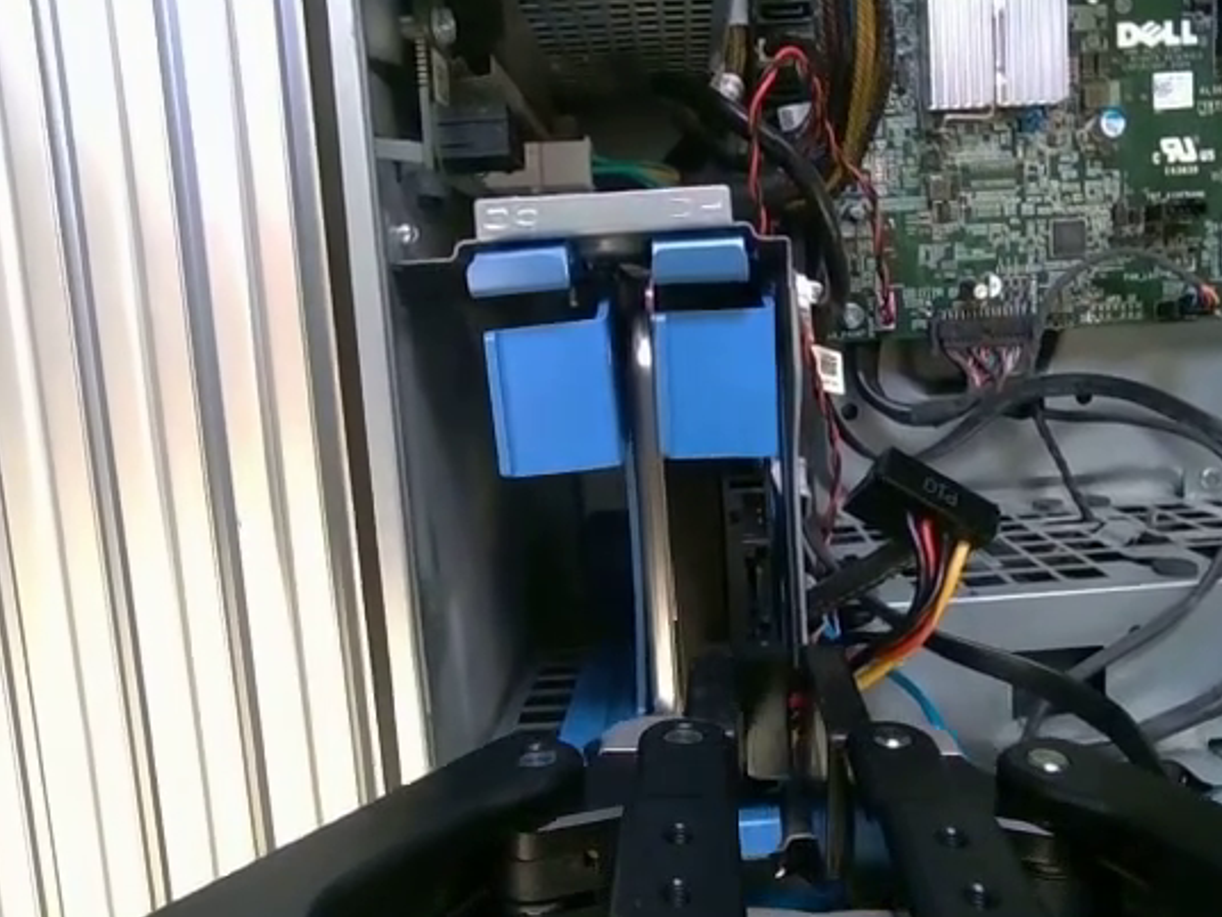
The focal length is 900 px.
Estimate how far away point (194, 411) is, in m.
0.312
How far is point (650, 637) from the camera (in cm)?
17.2
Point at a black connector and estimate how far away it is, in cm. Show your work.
Location: (901, 487)
Edge pixels: (866, 477), (985, 544)
Apparent size = √((985 - 866)² + (544 - 477)²) = 137 px
True size ≈ 2.3 cm
Depth = focal length × true size / apparent size = 900 × 2.3 / 137 = 15.1 cm
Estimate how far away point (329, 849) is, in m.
0.088
